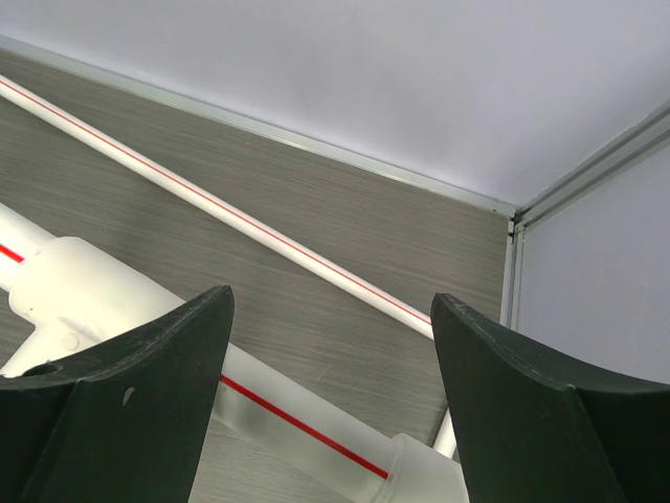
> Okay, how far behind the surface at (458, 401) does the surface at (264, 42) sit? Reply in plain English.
Along the depth axis, the surface at (264, 42) lies beyond the surface at (458, 401) by 40.1cm.
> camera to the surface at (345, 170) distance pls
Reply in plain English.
The photo places the surface at (345, 170) at a depth of 64.6cm.
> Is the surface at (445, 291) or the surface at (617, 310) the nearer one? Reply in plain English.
Between the surface at (445, 291) and the surface at (617, 310), the one that comes first in depth is the surface at (617, 310).
